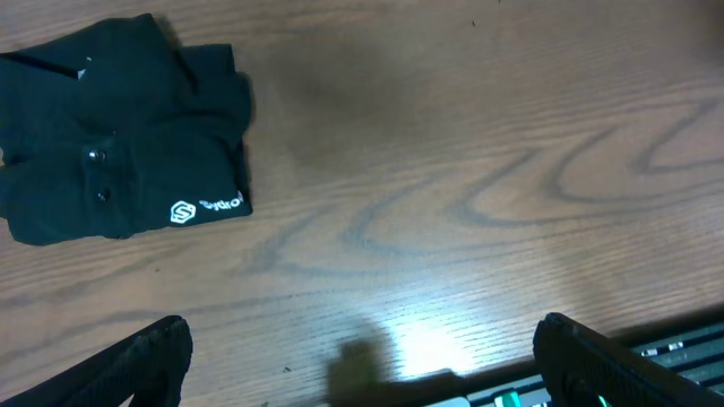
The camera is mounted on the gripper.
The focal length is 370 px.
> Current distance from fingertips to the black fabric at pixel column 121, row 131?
That's about 0.332 meters.
